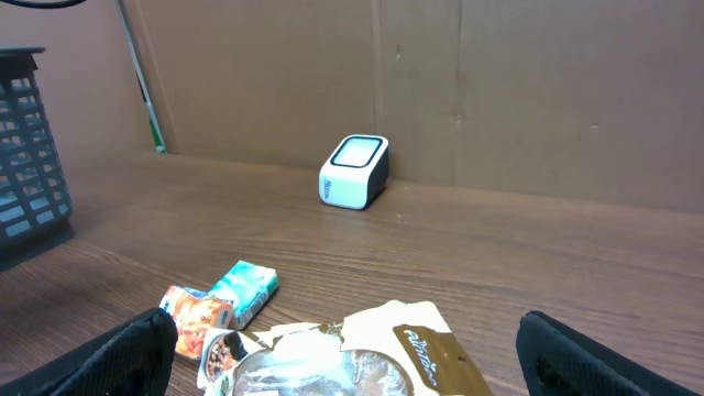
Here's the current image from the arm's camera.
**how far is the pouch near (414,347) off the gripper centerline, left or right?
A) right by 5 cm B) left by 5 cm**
A

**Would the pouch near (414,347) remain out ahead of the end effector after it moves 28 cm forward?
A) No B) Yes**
A

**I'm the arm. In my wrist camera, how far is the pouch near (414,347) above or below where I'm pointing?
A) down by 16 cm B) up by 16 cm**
A

